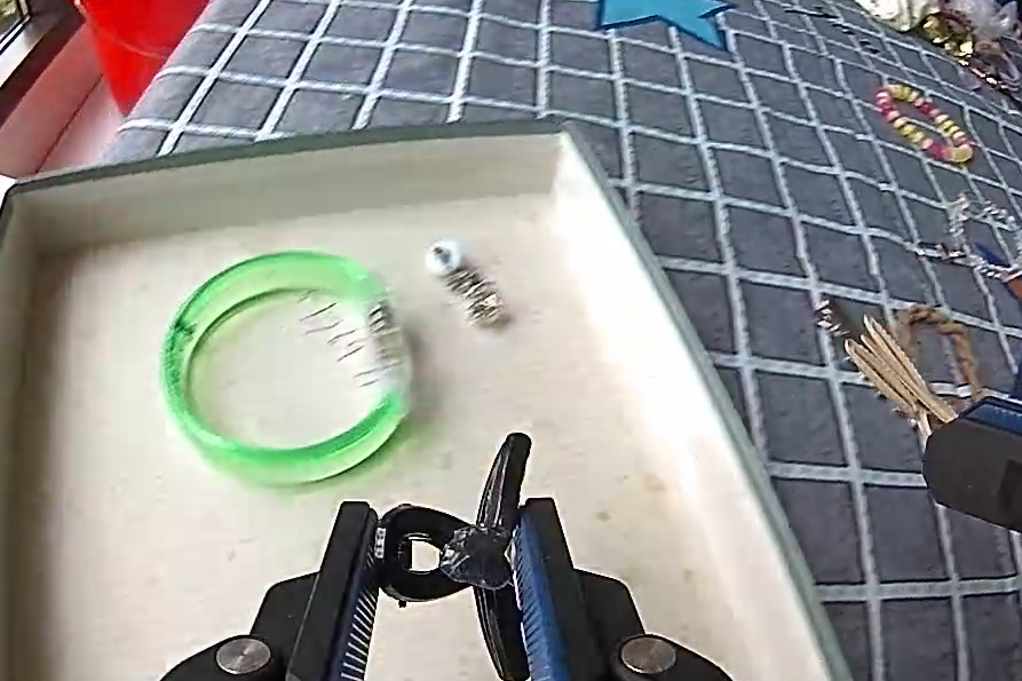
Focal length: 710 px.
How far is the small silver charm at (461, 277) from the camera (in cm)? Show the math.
Physical size ≈ 3.8 cm
Endpoints: (433, 242), (499, 324)
Size in the image = √((499 − 433)² + (324 − 242)²) = 105 px
Depth = focal length × physical size / size in the image = 710 × 3.8 / 105 = 25.7 cm
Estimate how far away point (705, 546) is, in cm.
19.3
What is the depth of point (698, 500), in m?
0.199
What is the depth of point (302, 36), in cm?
33.8
